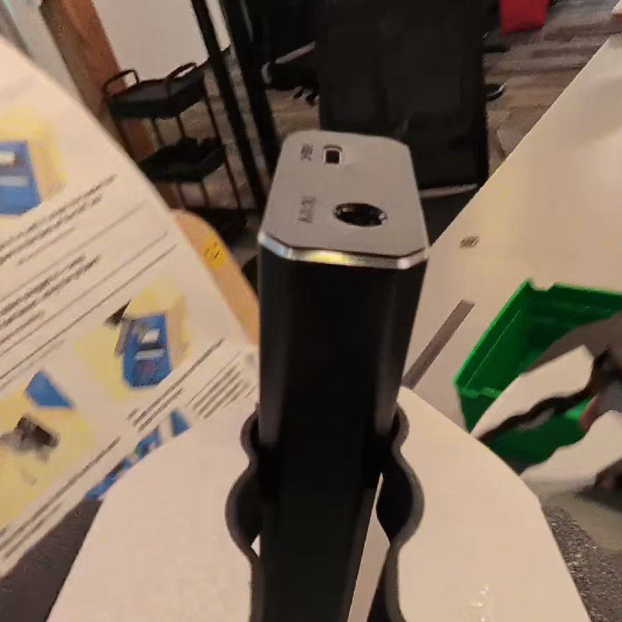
In camera coordinates, the spot at pixel (433,374) has a depth of 77.3cm.
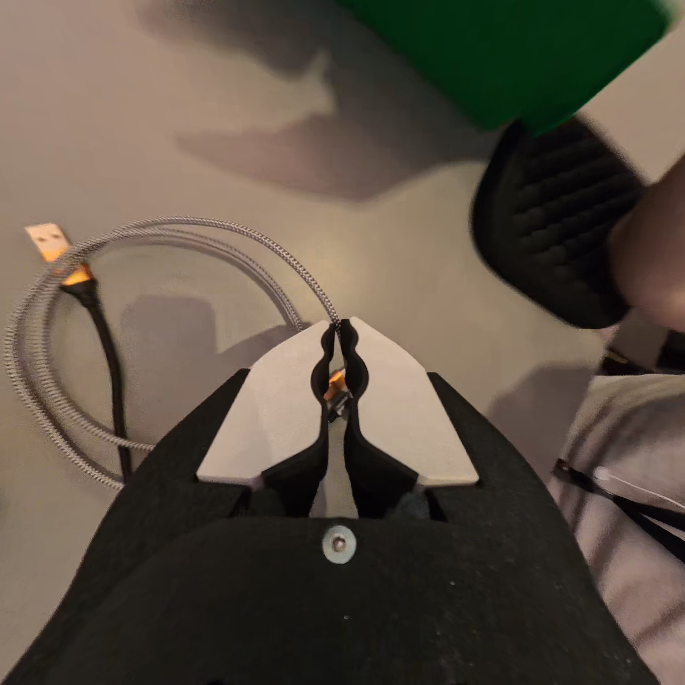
In camera coordinates, the spot at pixel (483,142) has a depth of 20.9cm.
